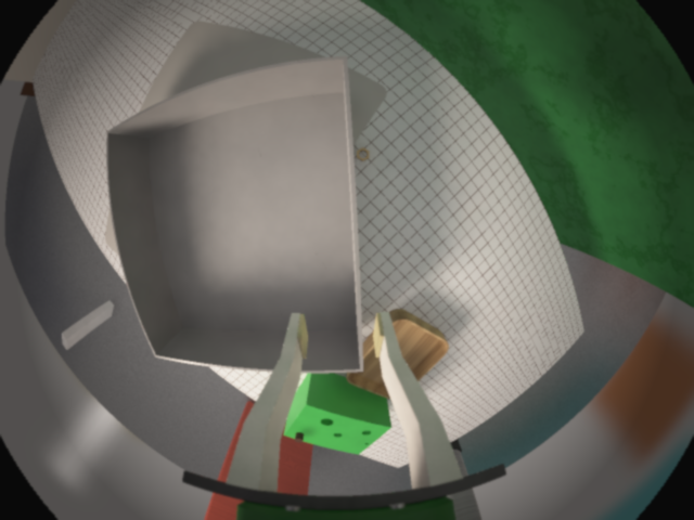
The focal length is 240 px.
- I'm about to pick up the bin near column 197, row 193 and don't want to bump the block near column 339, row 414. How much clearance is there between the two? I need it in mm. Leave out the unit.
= 60
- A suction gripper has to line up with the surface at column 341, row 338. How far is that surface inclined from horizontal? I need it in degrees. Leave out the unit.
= 90
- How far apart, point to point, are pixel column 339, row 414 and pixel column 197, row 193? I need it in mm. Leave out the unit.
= 323
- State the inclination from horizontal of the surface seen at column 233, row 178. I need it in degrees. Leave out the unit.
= 0
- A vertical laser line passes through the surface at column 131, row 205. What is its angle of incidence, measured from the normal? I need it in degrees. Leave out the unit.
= 90
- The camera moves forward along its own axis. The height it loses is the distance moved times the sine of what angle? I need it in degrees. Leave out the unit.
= 73
